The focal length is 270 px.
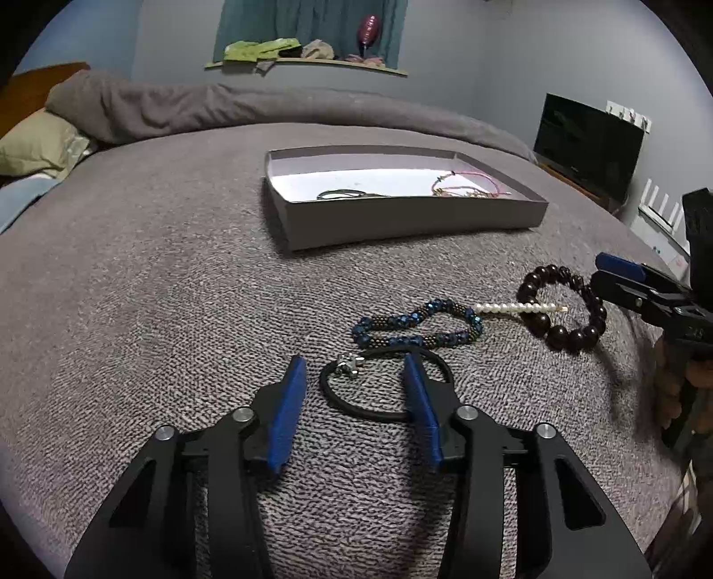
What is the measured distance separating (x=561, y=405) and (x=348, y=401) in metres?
0.117

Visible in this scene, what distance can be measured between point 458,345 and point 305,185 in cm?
23.9

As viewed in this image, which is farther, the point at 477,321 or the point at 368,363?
the point at 477,321

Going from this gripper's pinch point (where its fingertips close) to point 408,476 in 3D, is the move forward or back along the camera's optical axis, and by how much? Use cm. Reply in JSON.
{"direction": "back", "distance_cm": 4.4}

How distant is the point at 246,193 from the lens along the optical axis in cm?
26.3

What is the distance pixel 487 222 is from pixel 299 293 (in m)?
0.186

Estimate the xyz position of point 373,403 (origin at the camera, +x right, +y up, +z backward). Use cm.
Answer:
(0.7, -4.6, -11.0)

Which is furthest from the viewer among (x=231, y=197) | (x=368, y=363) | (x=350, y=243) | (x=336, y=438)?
(x=231, y=197)

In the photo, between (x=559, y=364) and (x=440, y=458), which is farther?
(x=559, y=364)

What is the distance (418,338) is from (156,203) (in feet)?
0.998

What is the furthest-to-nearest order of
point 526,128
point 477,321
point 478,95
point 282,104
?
point 478,95 → point 526,128 → point 282,104 → point 477,321

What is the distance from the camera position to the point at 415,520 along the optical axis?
7.4cm

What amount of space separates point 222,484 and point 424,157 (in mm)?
428

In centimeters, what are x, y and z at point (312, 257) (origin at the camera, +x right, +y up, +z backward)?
(-3.1, 2.6, -18.8)

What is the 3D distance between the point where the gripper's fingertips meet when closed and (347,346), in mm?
11

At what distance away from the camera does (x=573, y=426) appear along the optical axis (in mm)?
101

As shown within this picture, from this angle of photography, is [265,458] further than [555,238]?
No

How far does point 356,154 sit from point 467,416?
345 mm

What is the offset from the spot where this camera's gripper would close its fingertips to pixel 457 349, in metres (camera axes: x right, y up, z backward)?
(0.054, 0.005, -0.008)

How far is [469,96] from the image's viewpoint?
194.1cm

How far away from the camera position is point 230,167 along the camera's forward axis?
33.6 centimetres

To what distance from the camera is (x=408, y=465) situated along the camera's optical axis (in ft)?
0.296

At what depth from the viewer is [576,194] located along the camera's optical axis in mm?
573

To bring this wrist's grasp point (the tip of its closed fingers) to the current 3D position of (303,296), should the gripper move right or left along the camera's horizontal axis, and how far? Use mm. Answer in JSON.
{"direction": "left", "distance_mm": 31}

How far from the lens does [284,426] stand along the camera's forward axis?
77 mm

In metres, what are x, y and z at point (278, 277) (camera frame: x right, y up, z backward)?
(-0.049, 0.010, -0.167)

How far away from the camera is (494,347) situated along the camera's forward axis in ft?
0.457
